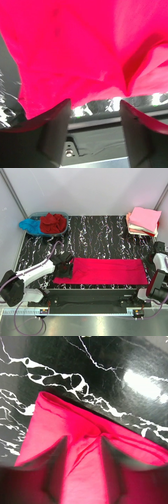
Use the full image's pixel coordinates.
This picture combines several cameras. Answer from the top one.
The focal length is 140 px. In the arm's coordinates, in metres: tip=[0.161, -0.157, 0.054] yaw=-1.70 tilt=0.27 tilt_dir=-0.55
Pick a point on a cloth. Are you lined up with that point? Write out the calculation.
Cloth: at (89, 45)
Spot straight below the gripper: (92, 84)
Offset right in the picture ≈ -0.004 m
Offset up in the picture ≈ 0.051 m
Picture right, in the arm's axes = (cos(yaw), sin(yaw)) = (cos(-1.70), sin(-1.70)) = (-0.129, -0.992)
Picture up, in the arm's axes = (-sin(yaw), cos(yaw)) = (0.992, -0.129)
Move = offset right × picture right + offset up × picture up = -0.004 × (-0.129, -0.992) + 0.051 × (0.992, -0.129) = (0.051, -0.003) m
New position = tip + move = (0.161, -0.157) + (0.051, -0.003) = (0.212, -0.160) m
Distance to move = √(0.051² + (-0.003)²) = 0.051 m
Lined up (within 0.02 m)? 0.051 ≥ 0.02, so no
